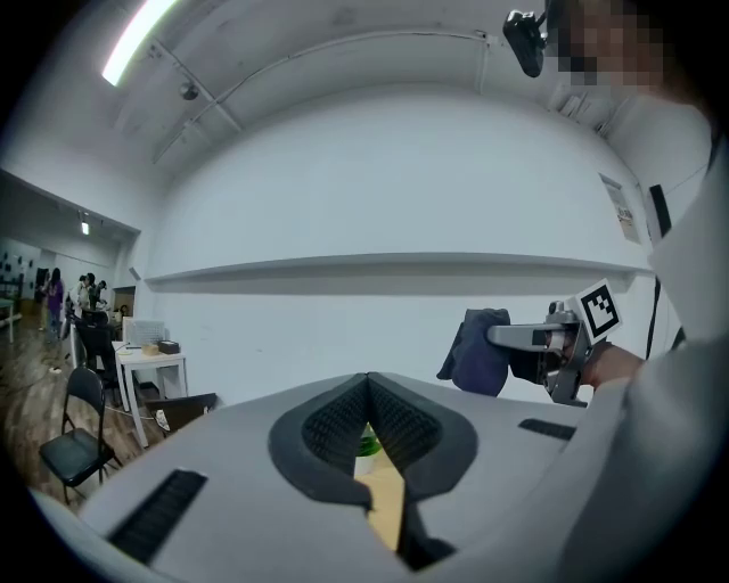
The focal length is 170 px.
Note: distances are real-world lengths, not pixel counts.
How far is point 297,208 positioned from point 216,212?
77.4 centimetres

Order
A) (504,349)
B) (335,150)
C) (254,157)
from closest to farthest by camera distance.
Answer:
(504,349), (335,150), (254,157)

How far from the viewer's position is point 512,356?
19.8 centimetres

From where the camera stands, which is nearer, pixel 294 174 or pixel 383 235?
pixel 383 235

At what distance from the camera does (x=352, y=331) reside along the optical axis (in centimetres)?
83.2

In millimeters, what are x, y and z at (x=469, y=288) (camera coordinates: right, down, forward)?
(508, -16, 753)

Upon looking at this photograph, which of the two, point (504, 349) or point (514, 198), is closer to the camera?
point (504, 349)

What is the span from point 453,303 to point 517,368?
0.593m

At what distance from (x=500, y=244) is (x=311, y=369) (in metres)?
1.078

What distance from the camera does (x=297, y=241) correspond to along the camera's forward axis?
30.35 inches

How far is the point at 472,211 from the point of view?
2.089ft

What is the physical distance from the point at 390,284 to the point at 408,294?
10.1 cm

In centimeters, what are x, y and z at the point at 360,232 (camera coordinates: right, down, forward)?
(-1.8, -25.5, 71.6)

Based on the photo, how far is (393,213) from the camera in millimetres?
701

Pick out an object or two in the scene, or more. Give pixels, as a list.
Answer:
- plant (366, 435)

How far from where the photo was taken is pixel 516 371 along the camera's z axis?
20.2 centimetres

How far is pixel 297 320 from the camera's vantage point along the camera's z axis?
89.4 centimetres

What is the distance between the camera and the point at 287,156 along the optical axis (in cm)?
89.9
